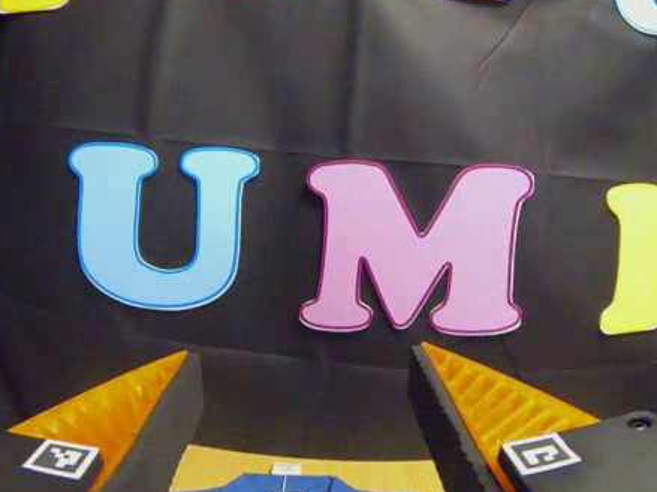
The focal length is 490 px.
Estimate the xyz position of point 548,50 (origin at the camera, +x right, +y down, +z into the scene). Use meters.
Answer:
(0.365, -0.340, 0.654)

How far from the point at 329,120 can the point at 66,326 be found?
2.061ft

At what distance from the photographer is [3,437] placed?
7.8 centimetres

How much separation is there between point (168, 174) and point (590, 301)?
719 mm

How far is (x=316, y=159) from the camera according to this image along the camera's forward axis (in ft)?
2.321

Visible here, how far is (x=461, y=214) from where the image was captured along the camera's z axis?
2.312 feet

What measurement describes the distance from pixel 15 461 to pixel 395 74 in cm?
71.3

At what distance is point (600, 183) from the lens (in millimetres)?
678

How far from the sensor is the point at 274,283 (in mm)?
743

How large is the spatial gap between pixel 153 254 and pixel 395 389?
471mm

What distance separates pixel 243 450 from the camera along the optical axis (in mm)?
805

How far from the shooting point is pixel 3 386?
0.830 m

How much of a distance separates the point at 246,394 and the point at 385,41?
694 mm

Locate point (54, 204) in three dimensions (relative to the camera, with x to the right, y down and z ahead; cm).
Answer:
(-47.7, -6.4, 73.9)

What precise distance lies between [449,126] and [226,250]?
0.405 m

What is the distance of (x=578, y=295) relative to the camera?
69.5cm

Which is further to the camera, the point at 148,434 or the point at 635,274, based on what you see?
the point at 635,274

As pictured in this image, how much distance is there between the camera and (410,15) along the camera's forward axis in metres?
0.658

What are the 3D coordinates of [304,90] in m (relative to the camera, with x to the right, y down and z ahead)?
(-0.036, -0.268, 0.693)
